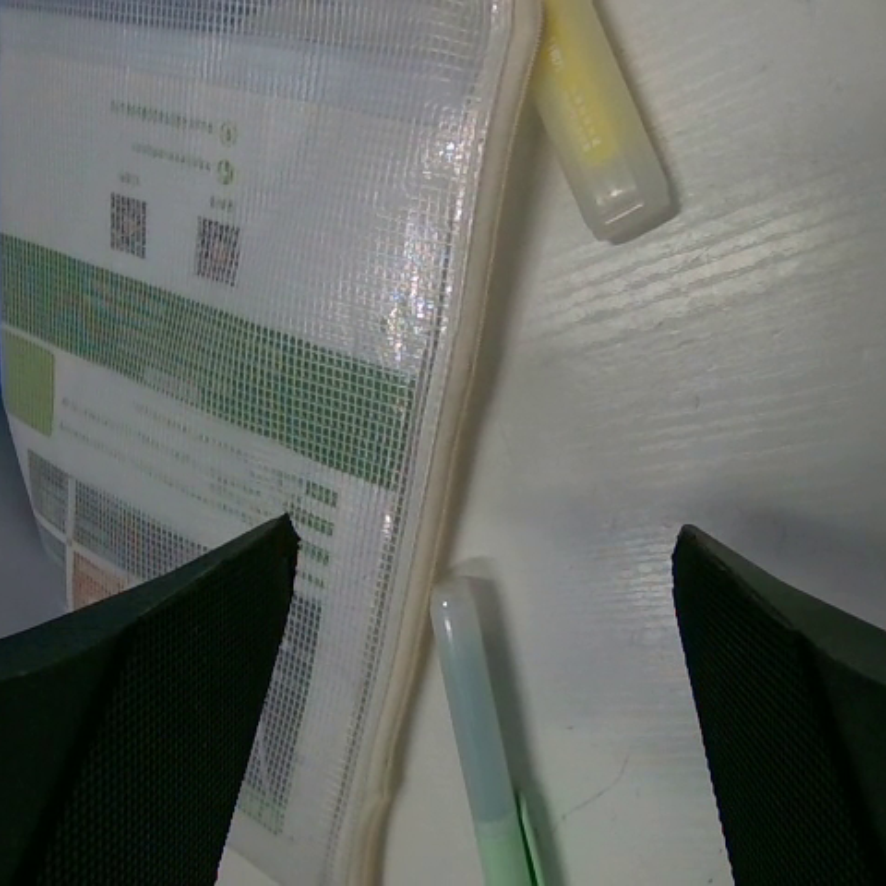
Input: Which horizontal direction in the frame should the gripper slide to line up with the yellow highlighter @ x=587, y=109?
A: left
B: right
Output: B
Input: For moving the green highlighter @ x=504, y=835 to the yellow highlighter @ x=587, y=109, state the direction in the image: up or down.
A: up
B: down
Output: A
